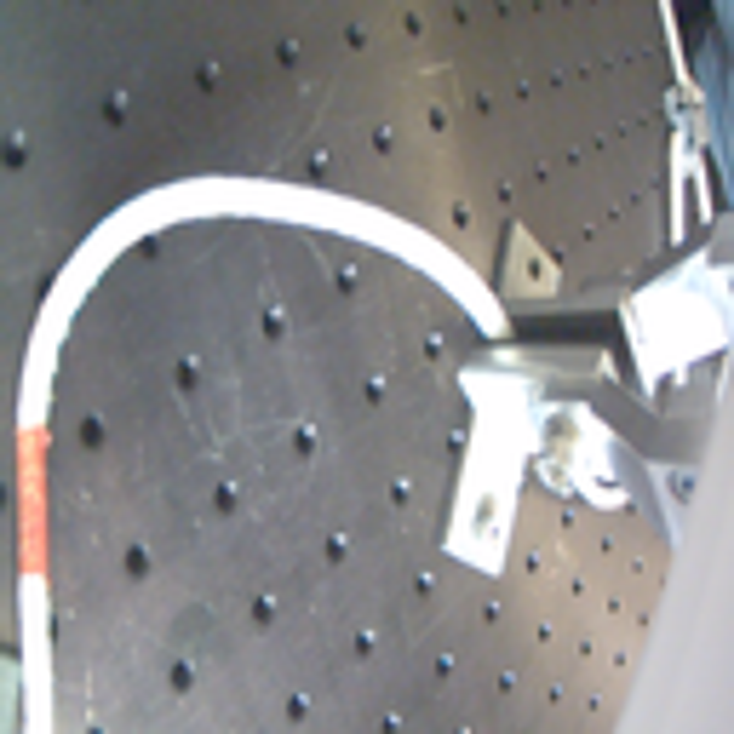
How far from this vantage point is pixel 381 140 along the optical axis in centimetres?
17.7

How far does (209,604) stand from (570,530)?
0.151 m

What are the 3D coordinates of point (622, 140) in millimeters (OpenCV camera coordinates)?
(124, -80, 261)

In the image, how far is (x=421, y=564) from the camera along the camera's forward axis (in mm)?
180

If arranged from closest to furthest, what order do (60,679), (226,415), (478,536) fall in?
(60,679), (226,415), (478,536)

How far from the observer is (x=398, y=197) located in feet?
0.577

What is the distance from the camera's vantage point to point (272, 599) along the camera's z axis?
15.0 centimetres

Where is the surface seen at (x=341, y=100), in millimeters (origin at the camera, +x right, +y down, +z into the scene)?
(-6, -56, 164)

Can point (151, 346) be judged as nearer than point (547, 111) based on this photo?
Yes

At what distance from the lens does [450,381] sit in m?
0.188

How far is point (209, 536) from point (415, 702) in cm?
8.3

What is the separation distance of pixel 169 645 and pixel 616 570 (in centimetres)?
20.2

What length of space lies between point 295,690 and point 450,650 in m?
0.058

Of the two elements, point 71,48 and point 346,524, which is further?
point 346,524

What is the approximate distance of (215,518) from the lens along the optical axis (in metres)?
0.140

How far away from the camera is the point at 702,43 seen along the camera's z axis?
1.932ft

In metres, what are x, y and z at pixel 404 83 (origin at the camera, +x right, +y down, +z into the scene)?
(0.013, -0.066, 0.179)

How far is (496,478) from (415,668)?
5.4cm

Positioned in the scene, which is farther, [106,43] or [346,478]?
[346,478]

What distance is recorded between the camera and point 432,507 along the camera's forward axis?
18.3cm

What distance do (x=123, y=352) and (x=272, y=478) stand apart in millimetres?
45

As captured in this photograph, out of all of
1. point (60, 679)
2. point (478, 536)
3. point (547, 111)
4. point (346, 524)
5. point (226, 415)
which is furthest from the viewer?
point (547, 111)

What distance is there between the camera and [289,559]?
153 millimetres
